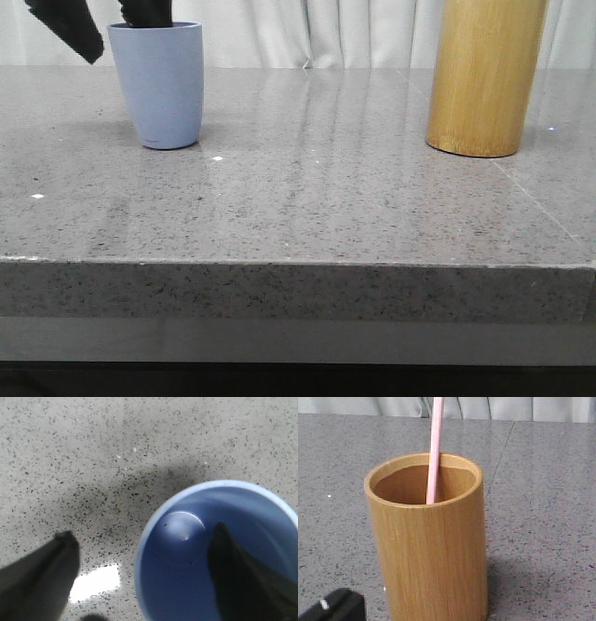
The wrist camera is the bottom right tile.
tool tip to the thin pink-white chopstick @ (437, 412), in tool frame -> 5.2 cm left, 1.2 cm up, 22.6 cm forward.
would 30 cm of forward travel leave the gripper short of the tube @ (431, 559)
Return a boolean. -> False
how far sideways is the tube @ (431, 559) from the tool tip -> 5.2 cm left.
